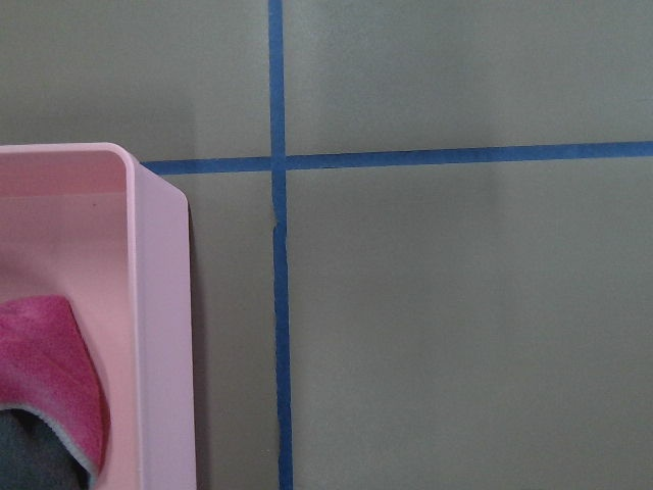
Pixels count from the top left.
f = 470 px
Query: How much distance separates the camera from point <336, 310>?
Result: 33.5 cm
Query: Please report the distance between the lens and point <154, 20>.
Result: 34.4 cm
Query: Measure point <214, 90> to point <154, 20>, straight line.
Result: 6.9 cm
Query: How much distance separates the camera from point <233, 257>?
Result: 33.9 cm
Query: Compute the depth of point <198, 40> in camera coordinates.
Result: 34.2 cm
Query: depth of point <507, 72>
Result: 33.1 cm
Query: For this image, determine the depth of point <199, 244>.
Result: 34.0 cm
